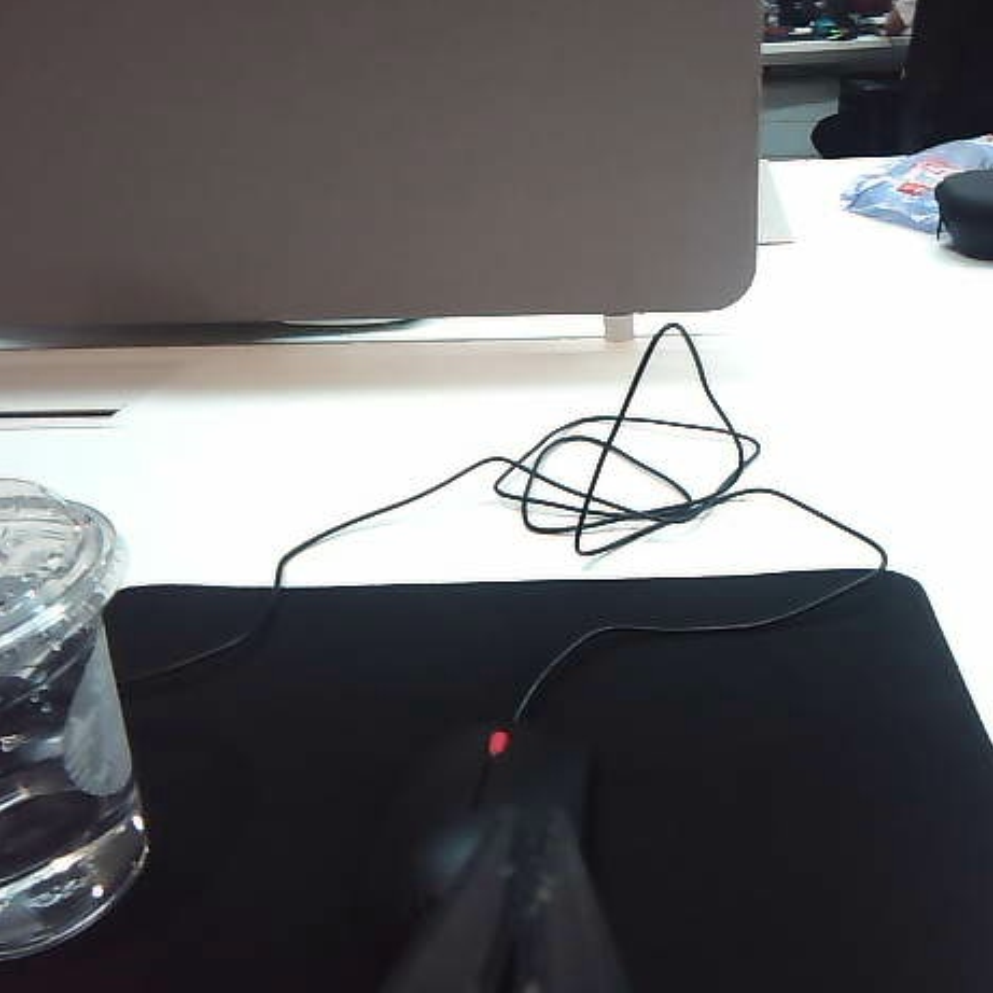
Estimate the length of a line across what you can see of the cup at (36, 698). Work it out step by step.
True size ≈ 13.0 cm
Opposite edges: (36, 485), (36, 950)
Apparent size = 950 - 485 = 465 px
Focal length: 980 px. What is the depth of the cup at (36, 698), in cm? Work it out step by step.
Distance from the camera = focal length * true size / apparent size = 980 * 13.0 / 465 = 27.4 cm
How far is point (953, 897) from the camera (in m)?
0.279
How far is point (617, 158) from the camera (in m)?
0.662
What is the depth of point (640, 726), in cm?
34.7
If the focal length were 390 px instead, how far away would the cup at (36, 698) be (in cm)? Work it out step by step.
Distance from the camera = focal length * true size / apparent size = 390 * 13.0 / 465 = 10.9 cm
